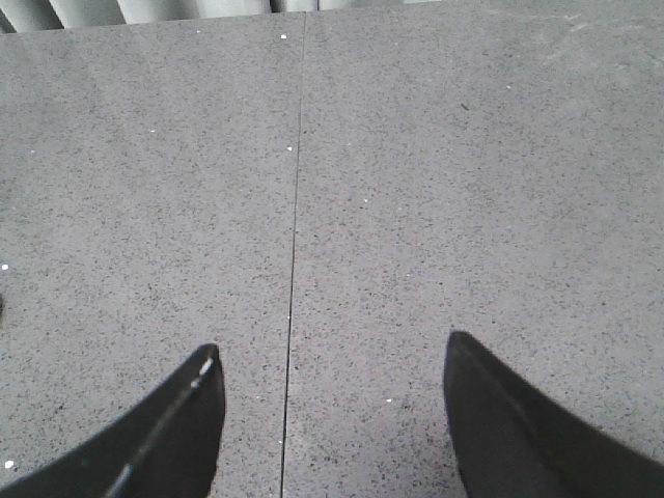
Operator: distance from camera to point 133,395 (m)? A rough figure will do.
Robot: 0.37
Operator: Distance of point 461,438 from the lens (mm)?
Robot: 103
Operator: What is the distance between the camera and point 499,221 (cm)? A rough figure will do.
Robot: 43
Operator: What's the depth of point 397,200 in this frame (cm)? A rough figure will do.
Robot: 45
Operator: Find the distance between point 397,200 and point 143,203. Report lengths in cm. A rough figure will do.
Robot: 23
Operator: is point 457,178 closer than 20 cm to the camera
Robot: nope
